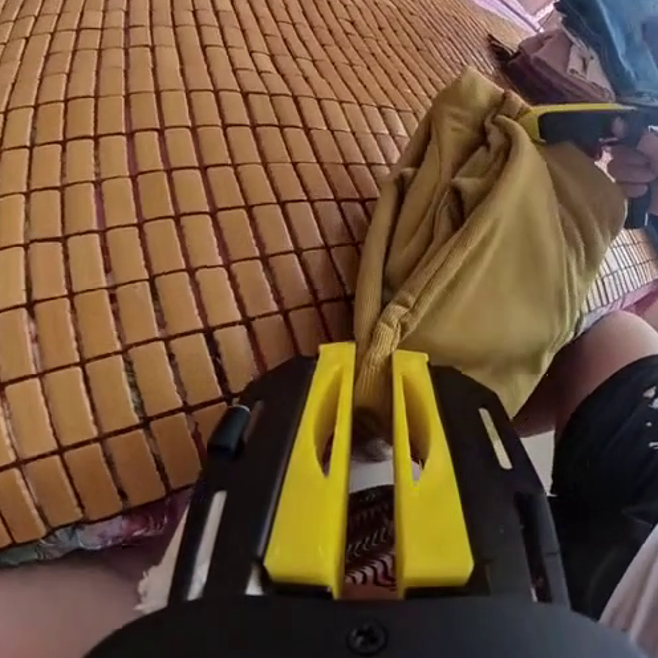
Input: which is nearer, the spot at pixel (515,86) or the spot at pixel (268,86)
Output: It looks like the spot at pixel (268,86) is nearer.
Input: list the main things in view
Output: yellow and black gripper, mustard fabric, tan tiled mat, second yellow and black tool, a hand, a leg, folded blue and dark reddish fabrics
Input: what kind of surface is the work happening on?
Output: It's a mat made of many small tan rectangular tiles, with patterned fabric showing at its edges.
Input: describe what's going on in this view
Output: A black gripper with yellow jaws has hold of one edge of a mustard-coloured piece of fabric, and a second yellow and black tool, held by a hand, is at the fabric's far side. The fabric hangs over the edge of a tan tiled mat. A person's bare leg and dark clothing are visible on the right, and more folded fabric sits at the top right.
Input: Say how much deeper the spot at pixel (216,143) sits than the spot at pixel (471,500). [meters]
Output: 0.177m.
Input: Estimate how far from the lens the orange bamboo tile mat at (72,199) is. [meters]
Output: The depth is 0.194m.
